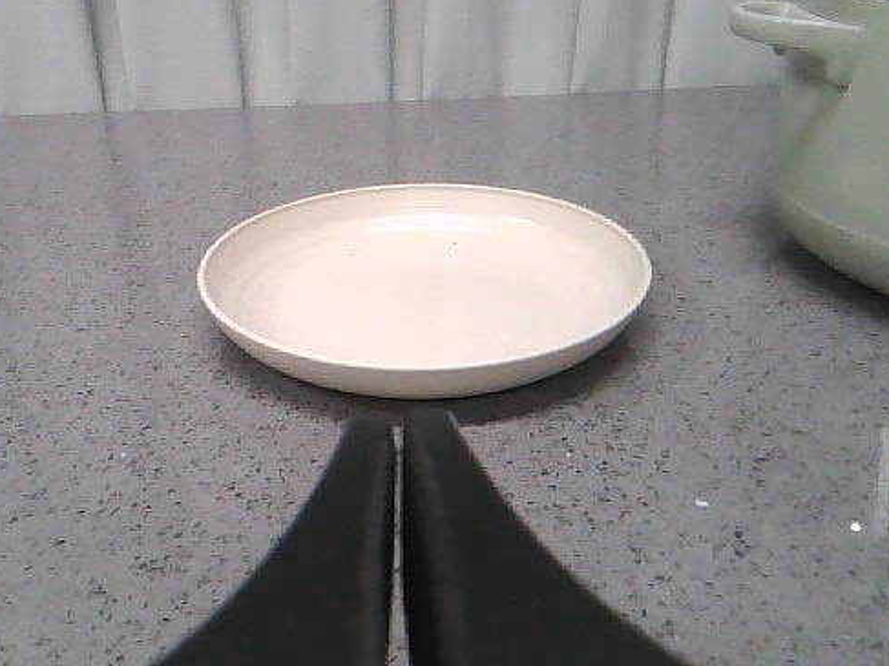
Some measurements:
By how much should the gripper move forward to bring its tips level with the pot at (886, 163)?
around 0.246 m
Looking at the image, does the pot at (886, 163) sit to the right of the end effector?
yes
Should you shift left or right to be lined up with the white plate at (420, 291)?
right
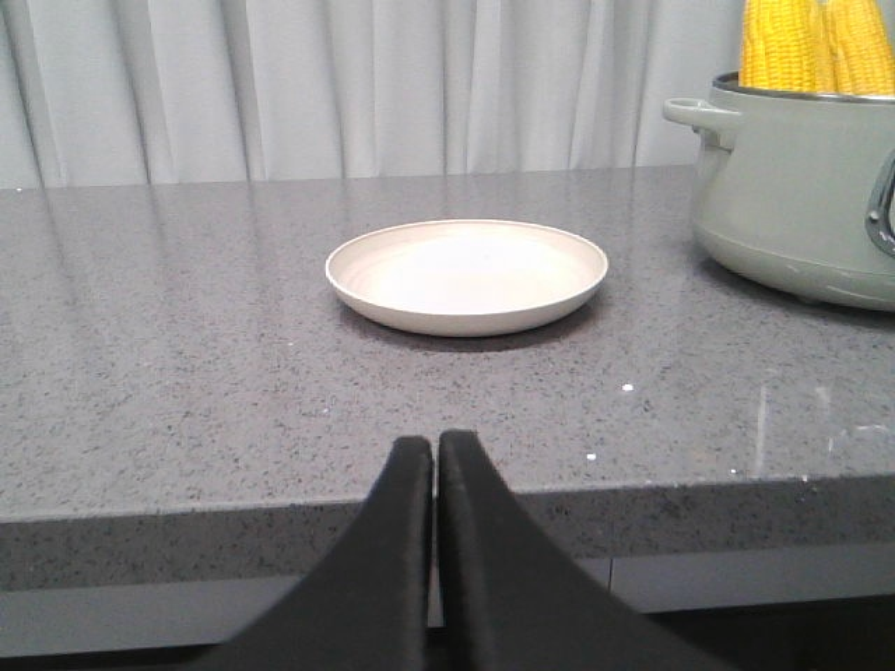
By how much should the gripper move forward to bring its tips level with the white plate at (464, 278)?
around 0.381 m
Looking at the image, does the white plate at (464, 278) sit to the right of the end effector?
yes
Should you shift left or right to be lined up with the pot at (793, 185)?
right
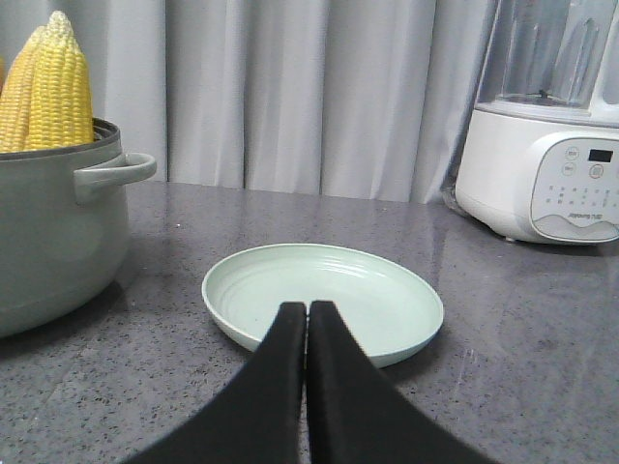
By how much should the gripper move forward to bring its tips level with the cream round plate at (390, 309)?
around 0.256 m
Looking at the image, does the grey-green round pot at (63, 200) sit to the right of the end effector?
no
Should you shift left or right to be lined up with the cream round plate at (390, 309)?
right
